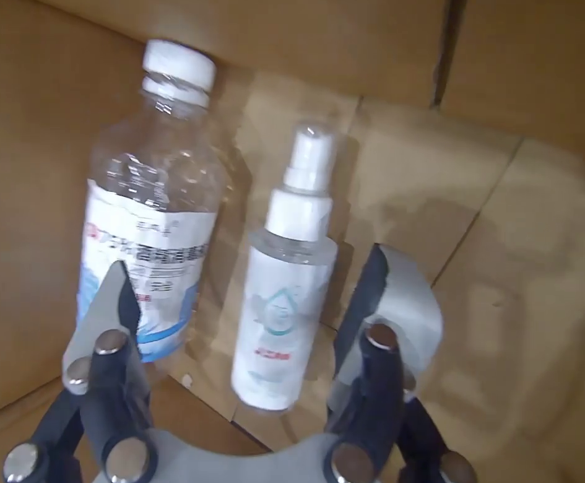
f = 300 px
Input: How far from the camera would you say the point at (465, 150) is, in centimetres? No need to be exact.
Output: It's 12 cm away.
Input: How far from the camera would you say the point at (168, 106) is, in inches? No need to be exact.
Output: Somewhere near 5 in.
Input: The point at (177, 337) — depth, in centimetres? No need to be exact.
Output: Roughly 16 cm.
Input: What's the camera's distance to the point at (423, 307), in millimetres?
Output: Roughly 87 mm.
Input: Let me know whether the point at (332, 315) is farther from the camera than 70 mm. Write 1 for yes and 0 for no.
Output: 1
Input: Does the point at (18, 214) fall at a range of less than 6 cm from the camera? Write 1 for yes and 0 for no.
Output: 0
